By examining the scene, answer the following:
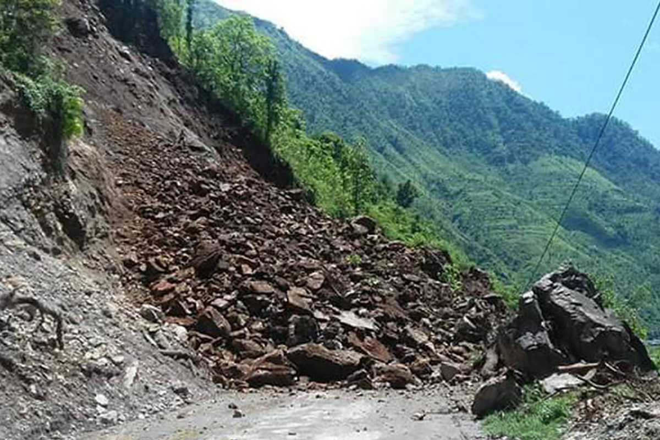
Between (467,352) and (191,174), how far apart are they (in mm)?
13680

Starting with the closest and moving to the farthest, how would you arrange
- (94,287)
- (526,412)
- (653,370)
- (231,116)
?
(526,412) < (653,370) < (94,287) < (231,116)

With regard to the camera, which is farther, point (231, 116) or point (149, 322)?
point (231, 116)

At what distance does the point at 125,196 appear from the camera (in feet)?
92.0

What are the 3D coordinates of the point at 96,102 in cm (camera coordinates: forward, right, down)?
(3531, -1076, -541)

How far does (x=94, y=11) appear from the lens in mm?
45344

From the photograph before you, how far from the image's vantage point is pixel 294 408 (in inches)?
648

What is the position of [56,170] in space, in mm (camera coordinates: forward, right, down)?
(22516, -8025, -1447)

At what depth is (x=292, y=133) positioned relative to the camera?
60.8m

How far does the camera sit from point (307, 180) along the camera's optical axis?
5038 cm

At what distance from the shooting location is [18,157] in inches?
812

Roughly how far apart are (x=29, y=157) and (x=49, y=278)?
188 inches

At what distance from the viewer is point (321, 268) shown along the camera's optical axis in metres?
26.9

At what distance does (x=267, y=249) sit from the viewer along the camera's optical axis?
2703cm

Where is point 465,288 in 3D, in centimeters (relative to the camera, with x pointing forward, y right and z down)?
(3762, 666, 336)

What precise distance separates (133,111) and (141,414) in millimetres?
24532

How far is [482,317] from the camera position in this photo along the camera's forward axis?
3020cm

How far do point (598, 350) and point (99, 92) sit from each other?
90.9 ft

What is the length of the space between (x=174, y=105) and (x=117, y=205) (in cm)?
1829

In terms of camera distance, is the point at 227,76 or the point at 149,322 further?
the point at 227,76

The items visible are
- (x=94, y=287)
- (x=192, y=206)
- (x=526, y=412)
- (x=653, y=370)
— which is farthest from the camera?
(x=192, y=206)

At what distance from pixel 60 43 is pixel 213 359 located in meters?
23.9

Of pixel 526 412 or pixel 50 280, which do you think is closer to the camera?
pixel 526 412
